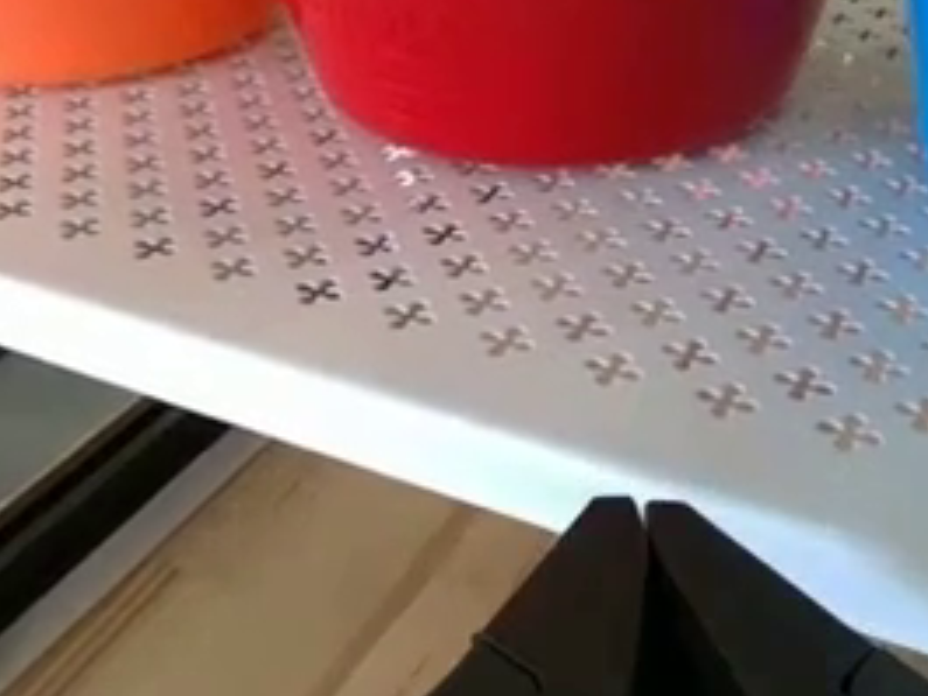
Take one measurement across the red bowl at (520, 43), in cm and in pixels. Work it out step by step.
True size: about 9.5 cm
Edge pixels: (297, 20), (815, 14)
Size in pixels = sqrt((815 - 297)^2 + (20 - 14)^2) = 518 px
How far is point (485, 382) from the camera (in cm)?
15.7
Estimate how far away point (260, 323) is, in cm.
16.9
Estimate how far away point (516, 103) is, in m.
0.196
